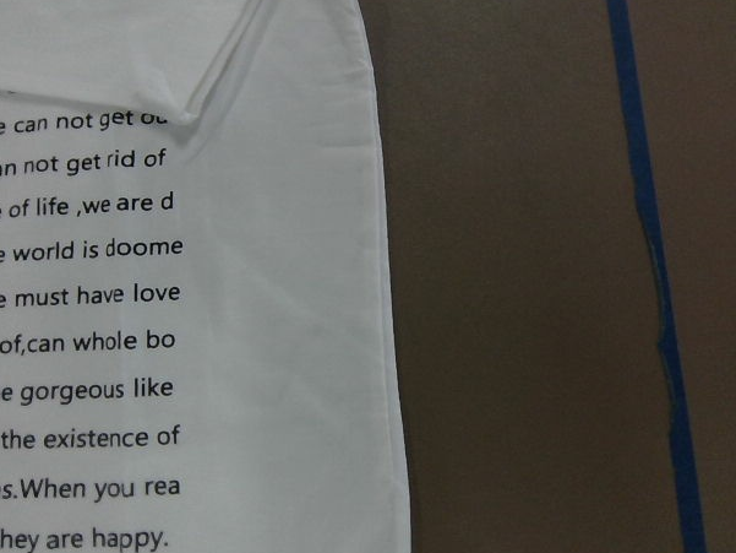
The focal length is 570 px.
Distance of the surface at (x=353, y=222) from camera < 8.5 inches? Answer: No.
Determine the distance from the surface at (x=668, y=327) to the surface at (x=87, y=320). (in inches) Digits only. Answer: 10.8
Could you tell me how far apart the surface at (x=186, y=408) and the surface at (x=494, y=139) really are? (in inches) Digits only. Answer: 7.7
